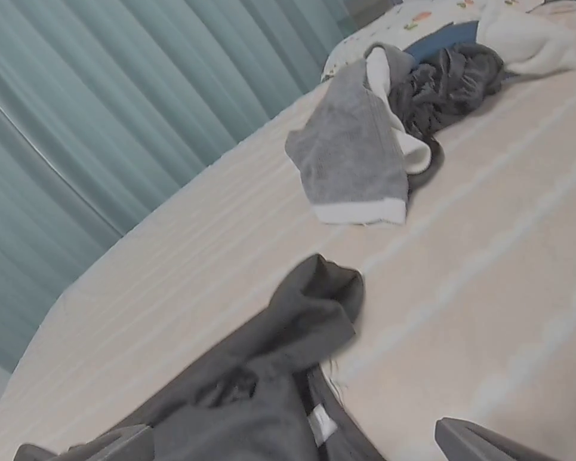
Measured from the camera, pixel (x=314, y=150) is 36.1 centimeters away.
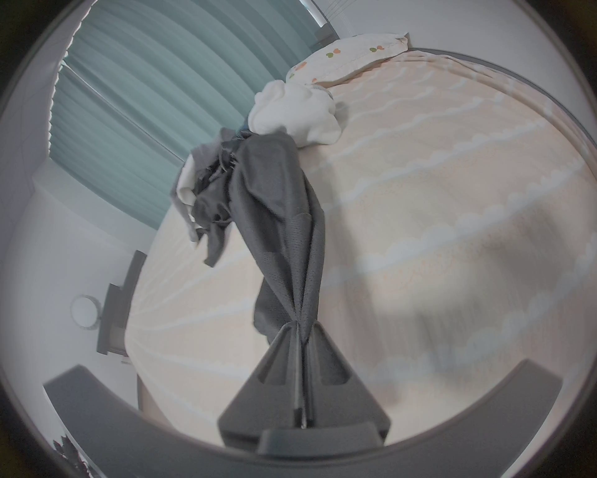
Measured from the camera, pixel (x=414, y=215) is 11.3 centimeters away.
